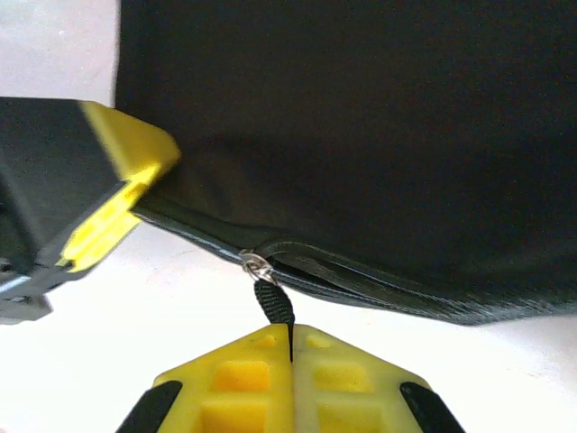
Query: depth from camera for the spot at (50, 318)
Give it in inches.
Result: About 12.3 in
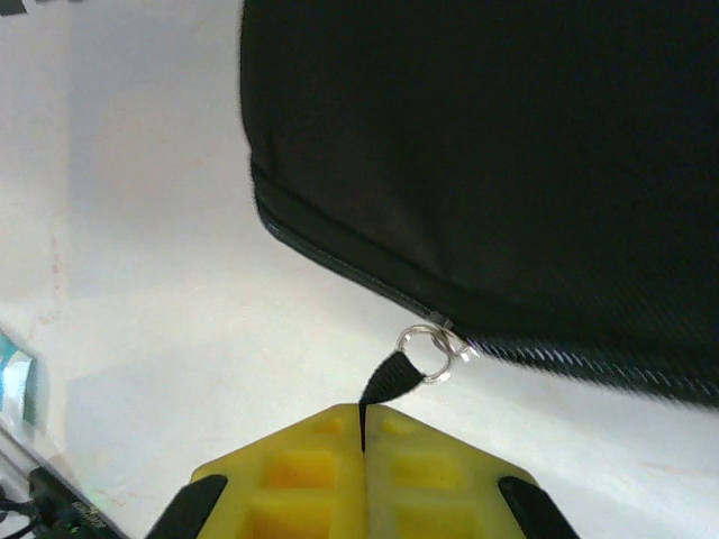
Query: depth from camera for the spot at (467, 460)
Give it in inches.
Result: About 2.7 in
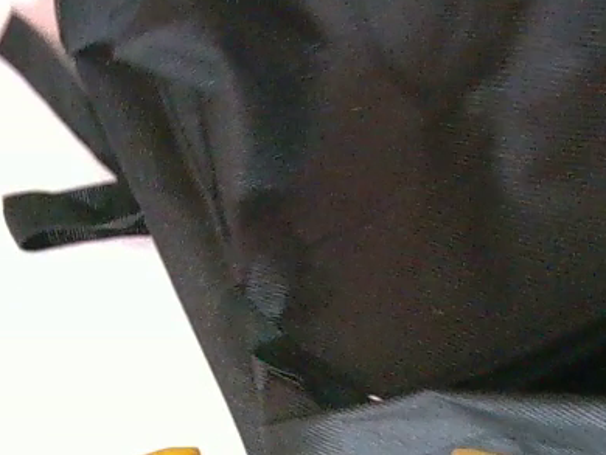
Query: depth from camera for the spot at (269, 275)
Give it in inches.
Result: About 6.6 in
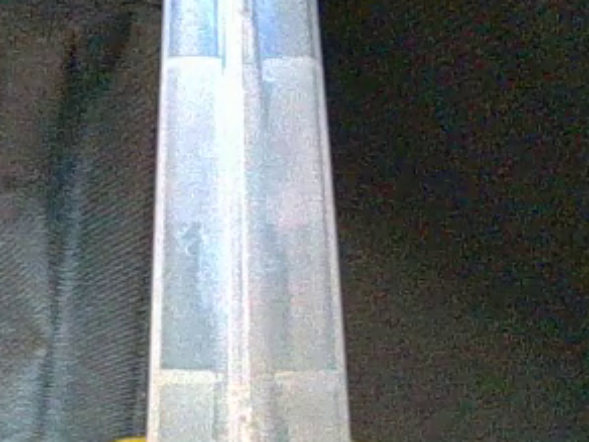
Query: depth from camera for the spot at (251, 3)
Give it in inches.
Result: About 3.4 in
